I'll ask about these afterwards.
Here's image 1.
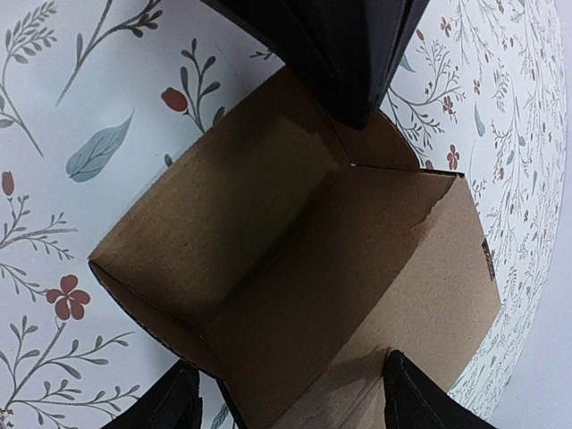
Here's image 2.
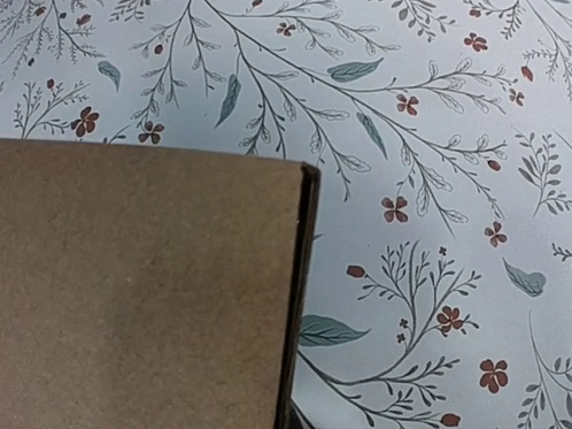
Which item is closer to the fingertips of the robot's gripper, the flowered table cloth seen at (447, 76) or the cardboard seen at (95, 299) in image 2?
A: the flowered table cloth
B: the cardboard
B
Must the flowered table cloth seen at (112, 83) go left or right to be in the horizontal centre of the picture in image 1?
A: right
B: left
A
